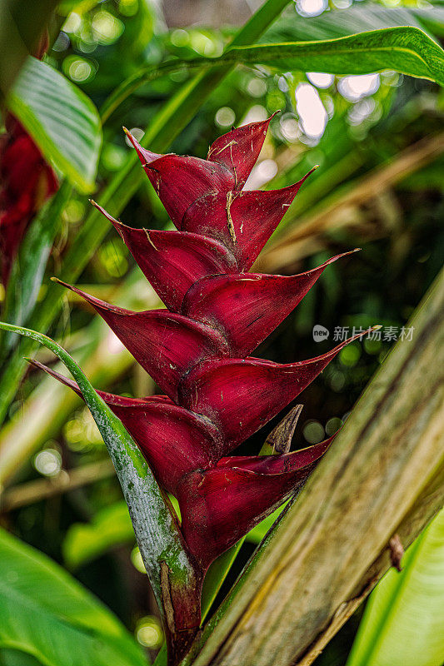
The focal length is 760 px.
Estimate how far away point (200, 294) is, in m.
0.528
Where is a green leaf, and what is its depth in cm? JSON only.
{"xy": [59, 121], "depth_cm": 65.8}
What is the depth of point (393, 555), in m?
0.501
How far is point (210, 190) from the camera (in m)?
0.542
